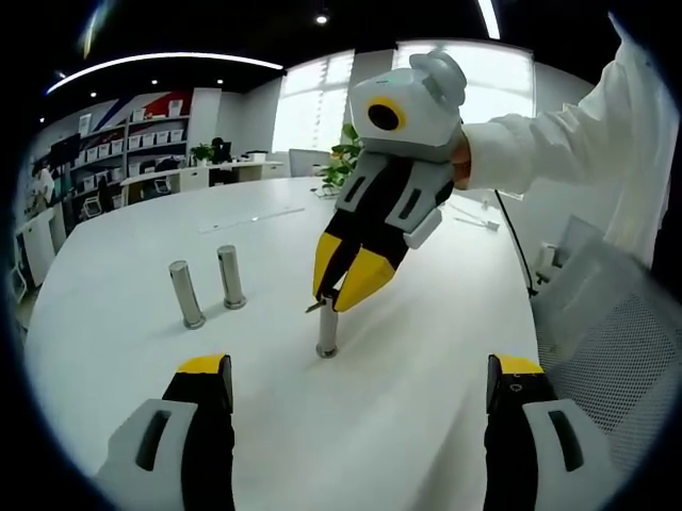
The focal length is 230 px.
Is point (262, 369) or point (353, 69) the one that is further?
point (353, 69)

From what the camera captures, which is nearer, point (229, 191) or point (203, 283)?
point (203, 283)

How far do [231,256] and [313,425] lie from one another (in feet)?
0.537

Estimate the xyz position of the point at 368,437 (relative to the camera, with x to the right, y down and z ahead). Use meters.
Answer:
(0.008, 0.119, 0.117)

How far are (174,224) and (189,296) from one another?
0.383m

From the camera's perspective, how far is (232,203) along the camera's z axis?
0.588m

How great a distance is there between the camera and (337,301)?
0.152m

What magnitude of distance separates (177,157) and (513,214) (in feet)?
19.356

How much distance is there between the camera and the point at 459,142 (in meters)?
0.152

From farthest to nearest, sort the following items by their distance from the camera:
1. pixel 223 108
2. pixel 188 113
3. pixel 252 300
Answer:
pixel 223 108
pixel 188 113
pixel 252 300

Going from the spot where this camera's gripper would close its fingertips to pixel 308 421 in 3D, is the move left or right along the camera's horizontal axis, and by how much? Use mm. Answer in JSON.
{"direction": "left", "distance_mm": 36}

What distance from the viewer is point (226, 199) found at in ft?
2.097

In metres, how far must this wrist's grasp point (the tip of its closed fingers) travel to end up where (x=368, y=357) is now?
0.076

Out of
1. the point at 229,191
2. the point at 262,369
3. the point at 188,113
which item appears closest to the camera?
the point at 262,369

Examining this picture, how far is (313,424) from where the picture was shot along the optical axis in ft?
0.398

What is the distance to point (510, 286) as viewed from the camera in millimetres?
342

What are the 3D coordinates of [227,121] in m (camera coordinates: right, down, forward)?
(-3.088, -3.331, 4.032)

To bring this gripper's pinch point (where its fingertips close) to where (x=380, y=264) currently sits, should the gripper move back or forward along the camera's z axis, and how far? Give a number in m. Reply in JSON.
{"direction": "forward", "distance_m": 0.027}

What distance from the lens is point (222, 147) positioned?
284.9 cm

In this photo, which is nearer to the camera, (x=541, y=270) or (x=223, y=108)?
(x=541, y=270)

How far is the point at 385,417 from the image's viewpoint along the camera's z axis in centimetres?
13.2

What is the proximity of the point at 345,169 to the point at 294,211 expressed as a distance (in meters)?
0.338

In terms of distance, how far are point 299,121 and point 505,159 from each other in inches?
157.09

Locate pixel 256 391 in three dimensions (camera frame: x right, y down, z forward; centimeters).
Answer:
(-7.4, 9.8, 13.5)

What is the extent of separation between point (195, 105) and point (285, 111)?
2330 mm

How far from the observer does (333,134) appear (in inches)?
116.85

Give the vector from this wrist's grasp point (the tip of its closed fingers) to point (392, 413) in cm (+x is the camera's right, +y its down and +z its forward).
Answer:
(2.4, 5.5, 2.1)
